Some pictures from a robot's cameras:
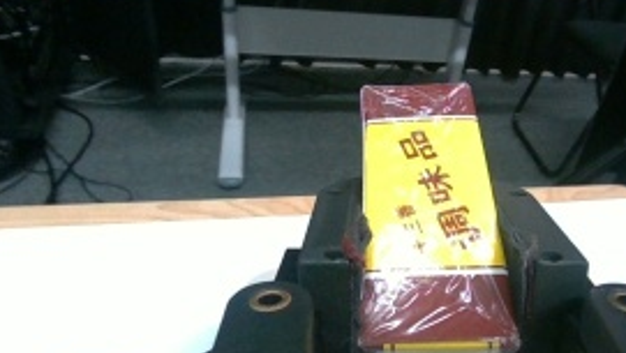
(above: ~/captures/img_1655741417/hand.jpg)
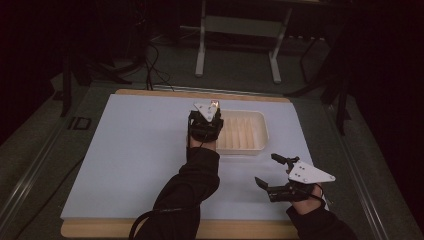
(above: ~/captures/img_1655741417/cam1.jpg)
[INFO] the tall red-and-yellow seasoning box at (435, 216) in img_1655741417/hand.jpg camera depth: 0.076m
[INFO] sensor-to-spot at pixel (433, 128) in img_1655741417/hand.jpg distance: 0.085m
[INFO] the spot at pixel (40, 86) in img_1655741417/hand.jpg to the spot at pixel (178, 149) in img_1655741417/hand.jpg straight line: 0.455m
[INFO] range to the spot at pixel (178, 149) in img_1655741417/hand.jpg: 1.648m
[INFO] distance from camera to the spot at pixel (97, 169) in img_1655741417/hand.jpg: 1.534m
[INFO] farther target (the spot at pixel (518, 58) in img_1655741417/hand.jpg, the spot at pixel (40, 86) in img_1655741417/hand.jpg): The spot at pixel (518, 58) in img_1655741417/hand.jpg
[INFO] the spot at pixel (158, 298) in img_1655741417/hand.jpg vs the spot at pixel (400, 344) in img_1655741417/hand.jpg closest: The spot at pixel (400, 344) in img_1655741417/hand.jpg
